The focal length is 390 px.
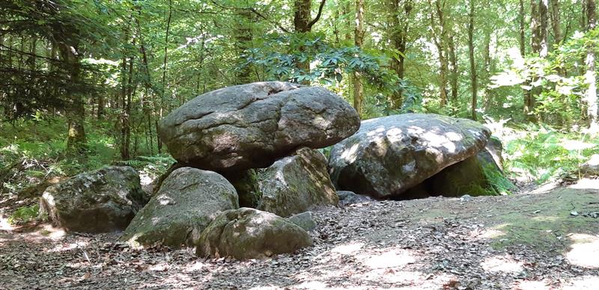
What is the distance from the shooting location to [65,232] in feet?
19.3

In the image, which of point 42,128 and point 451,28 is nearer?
point 42,128

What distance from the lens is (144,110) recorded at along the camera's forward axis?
10508 mm

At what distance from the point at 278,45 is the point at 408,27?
7.68 metres

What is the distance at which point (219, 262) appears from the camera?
4543mm

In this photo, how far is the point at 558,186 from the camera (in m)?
6.87

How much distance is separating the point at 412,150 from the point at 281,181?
117 inches

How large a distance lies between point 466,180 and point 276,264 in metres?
5.42

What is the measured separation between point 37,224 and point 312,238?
433 centimetres

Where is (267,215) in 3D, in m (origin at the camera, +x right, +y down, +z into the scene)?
(-0.39, 0.87, 4.80)

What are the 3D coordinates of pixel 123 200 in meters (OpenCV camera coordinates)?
(-2.89, 0.92, 6.41)

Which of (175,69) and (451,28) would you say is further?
(451,28)

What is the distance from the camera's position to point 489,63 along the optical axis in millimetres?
23516

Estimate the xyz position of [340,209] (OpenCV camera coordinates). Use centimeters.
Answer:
(71, 113, 677)

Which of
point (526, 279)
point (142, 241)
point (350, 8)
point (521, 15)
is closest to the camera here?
point (526, 279)

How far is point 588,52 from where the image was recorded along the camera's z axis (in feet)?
31.7

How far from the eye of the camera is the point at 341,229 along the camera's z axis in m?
5.52

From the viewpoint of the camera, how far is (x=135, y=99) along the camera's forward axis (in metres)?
10.8

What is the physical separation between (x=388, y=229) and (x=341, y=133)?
2.55m

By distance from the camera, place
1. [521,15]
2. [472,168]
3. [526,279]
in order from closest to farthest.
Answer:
[526,279], [472,168], [521,15]

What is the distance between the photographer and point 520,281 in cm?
330

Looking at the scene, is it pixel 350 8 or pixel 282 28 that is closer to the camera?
pixel 282 28

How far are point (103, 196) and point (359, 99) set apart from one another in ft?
26.7
